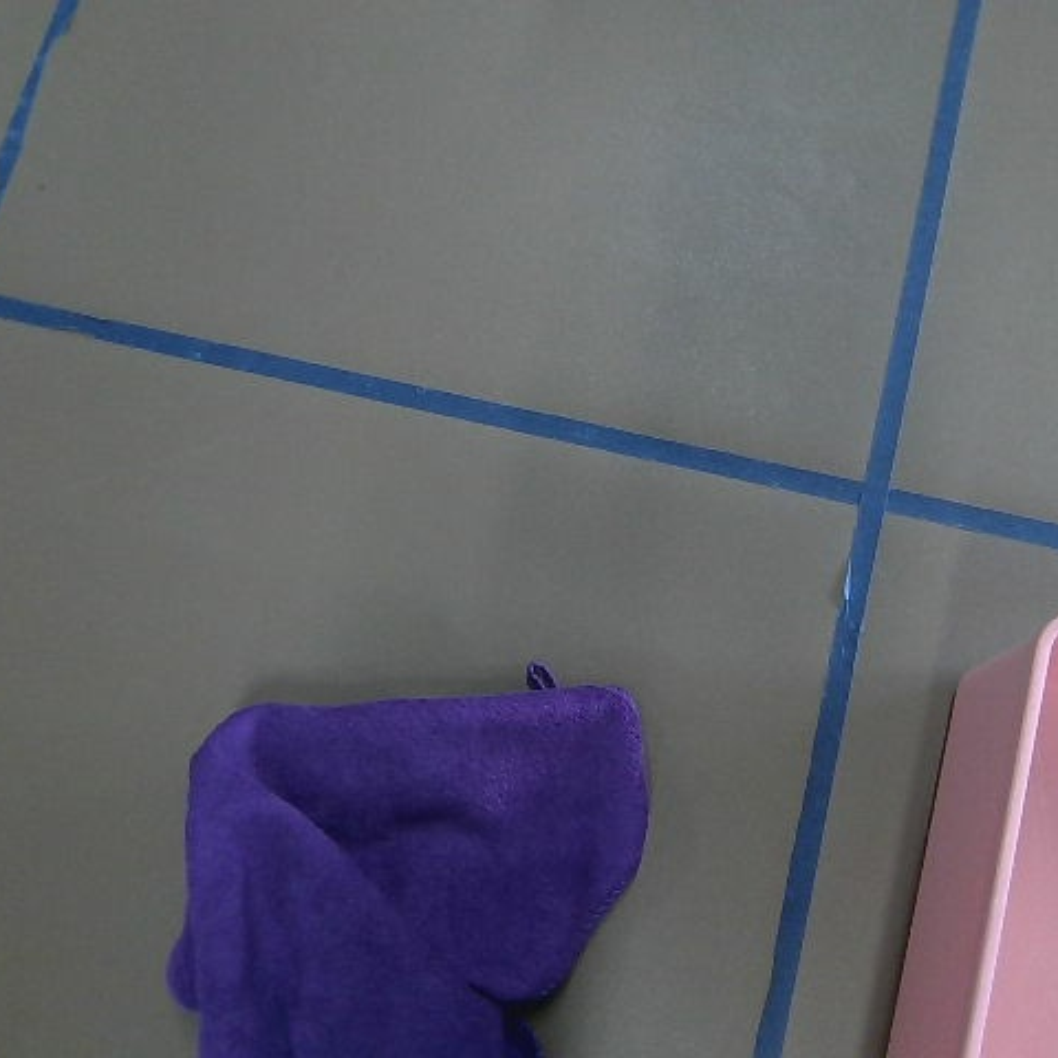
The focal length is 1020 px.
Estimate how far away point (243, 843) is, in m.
0.35
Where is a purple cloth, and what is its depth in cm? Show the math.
Location: (408, 865)
Edges: (188, 867), (635, 867)
Apparent size = 635 - 188 = 447 px
True size ≈ 15.9 cm
Depth = focal length * true size / apparent size = 1020 * 15.9 / 447 = 36.3 cm
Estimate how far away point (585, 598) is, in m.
0.41
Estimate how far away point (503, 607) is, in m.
0.41
